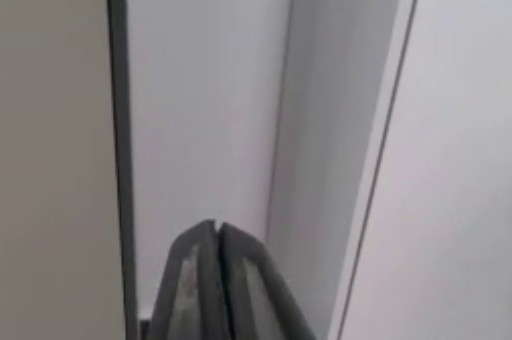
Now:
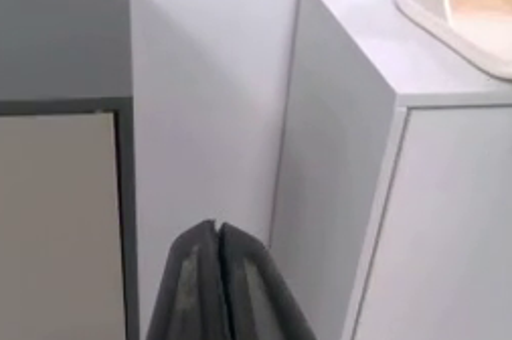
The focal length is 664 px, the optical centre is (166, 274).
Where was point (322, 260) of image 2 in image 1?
[351, 12]
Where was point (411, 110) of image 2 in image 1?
out of view
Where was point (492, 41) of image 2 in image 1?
out of view
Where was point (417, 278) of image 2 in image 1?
out of view
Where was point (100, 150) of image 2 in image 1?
out of view
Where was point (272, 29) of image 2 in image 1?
out of view
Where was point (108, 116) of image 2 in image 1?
out of view
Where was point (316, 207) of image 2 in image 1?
out of view
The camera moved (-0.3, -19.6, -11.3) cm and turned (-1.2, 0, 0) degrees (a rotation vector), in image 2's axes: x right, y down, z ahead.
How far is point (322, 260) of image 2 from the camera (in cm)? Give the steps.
Same point in image 1: (351, 12)
Lens distortion: small
With the camera's turn undone = (351, 12) rotated by (1.2, 0, 0) degrees = (353, -4)
Parallax in y = -4 - 260 = -264 px
Pixels from centre = -4 - 274 = -278 px
Depth = (focal length * move down - pixels from centre * move ahead) / parallax = (664 * (-19.6) - (-278) * (-11.3)) / (-264) = (-13014.4 - 3141.4) / (-264) = -16155.8 / (-264) = 61.2 cm
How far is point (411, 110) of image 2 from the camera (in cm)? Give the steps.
Same point in image 1: out of view, so can't triangulate
Estimated depth: about 44.7 cm
